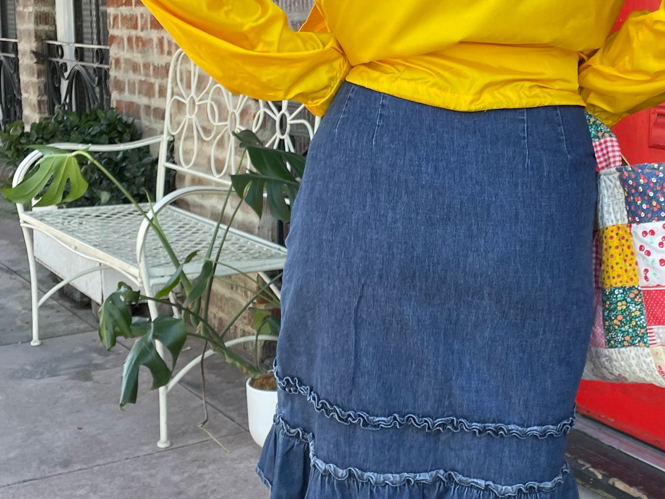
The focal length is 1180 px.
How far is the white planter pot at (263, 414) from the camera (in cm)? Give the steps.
Endpoints: (258, 375), (261, 447)
Physical size ≈ 21.6 cm
Size in the image = √((261 - 258)² + (447 - 375)²) = 72 px
Distance from the camera = focal length × physical size / size in the image = 1180 × 21.6 / 72 = 354.0 cm
